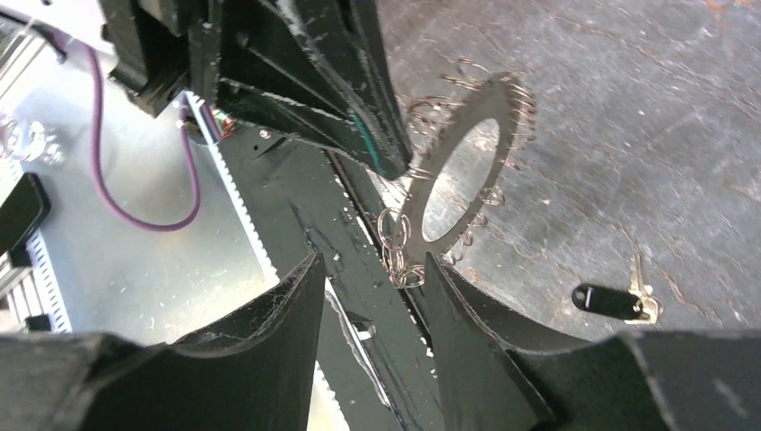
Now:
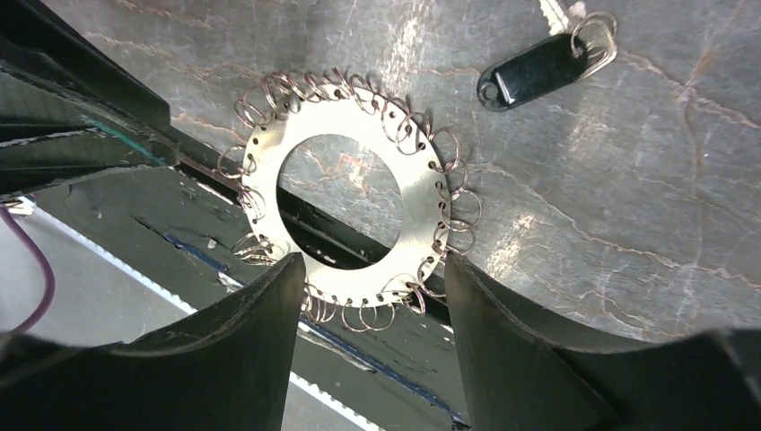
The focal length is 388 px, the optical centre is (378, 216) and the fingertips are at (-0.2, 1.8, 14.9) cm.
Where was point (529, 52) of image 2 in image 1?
[613, 292]
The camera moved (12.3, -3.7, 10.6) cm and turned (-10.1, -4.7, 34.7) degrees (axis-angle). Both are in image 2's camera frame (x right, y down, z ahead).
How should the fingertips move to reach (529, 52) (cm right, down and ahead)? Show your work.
In image 1: (613, 292)
Lens distortion: small
Without the rotation = (613, 292) rotated by (10.1, 4.7, -34.7) degrees = (642, 62)
Shift in x = 642 - 529 = 113 px
Pixels from centre = 642 - 378 = 264 px
Depth = (focal length × move right - pixels from centre × move ahead) / shift = (388 × 12.3 - 264 × 10.6) / 113 = (4772.4 - 2798.4) / 113 = 1974 / 113 = 17.5 cm
Right of the camera = (x - centre x) × depth / focal length = (529 - 378) × 17.5 / 388 = 6.8 cm
Down from the camera = (y - centre y) × depth / focal length = (52 - 216) × 17.5 / 388 = -7.4 cm
From the fingertips = (right, down, depth) - fingertips = (6.8, -7.4, 17.5) - (-0.2, 1.8, 14.9) = (7.0, -9.2, 2.6) cm
Would closing now pinch that exact spot? no
